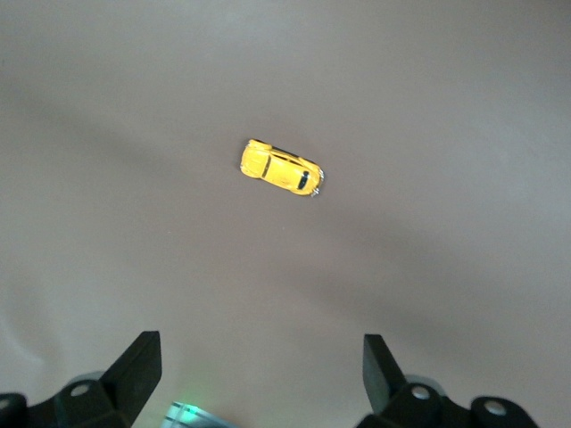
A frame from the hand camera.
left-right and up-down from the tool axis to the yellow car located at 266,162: left by 1.4 cm; up by 9.4 cm
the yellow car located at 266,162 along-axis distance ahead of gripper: 28.6 cm
